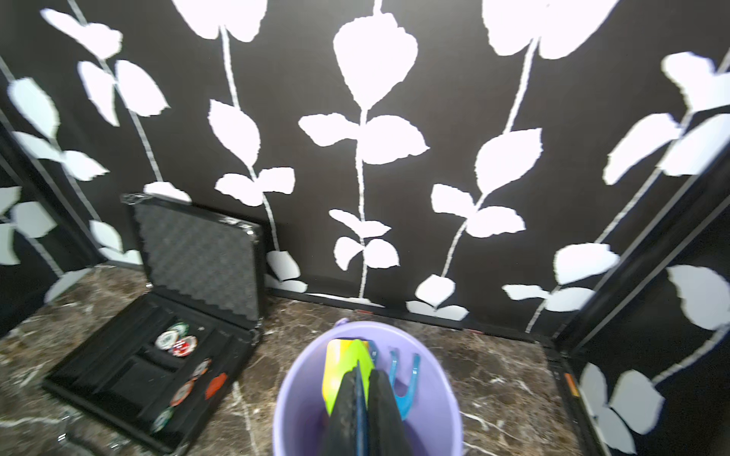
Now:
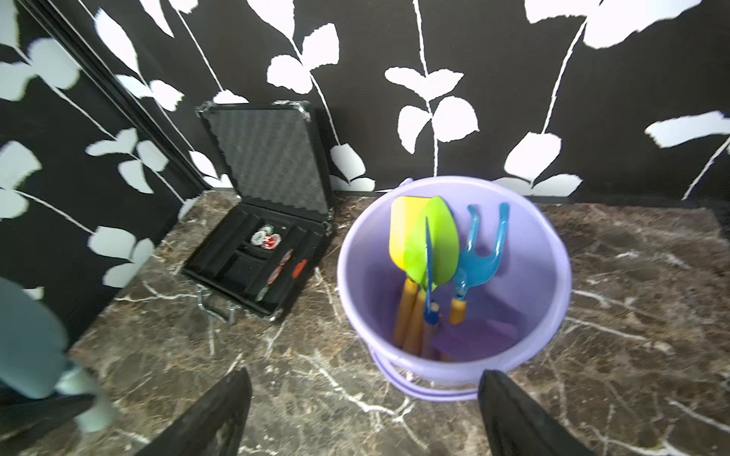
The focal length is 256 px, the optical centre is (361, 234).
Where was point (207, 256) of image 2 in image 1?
[87, 361]
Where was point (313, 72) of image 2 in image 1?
[265, 193]
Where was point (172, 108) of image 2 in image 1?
[86, 179]
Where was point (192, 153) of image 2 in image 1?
[94, 223]
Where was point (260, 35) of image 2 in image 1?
[218, 155]
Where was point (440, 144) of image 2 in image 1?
[369, 268]
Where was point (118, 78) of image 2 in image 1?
[18, 134]
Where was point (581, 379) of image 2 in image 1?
out of view
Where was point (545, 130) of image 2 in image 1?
[444, 275]
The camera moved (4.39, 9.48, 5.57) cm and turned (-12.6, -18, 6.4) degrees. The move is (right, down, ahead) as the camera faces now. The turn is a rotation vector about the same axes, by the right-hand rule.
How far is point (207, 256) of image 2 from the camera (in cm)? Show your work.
Match in image 1: (87, 361)
Lens distortion: small, but non-square pixels can throw off triangulation
Depth ≈ 58.9 cm
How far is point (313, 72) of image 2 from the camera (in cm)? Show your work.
Match in image 1: (265, 193)
Lens distortion: small, but non-square pixels can throw off triangulation
Depth ≈ 45.5 cm
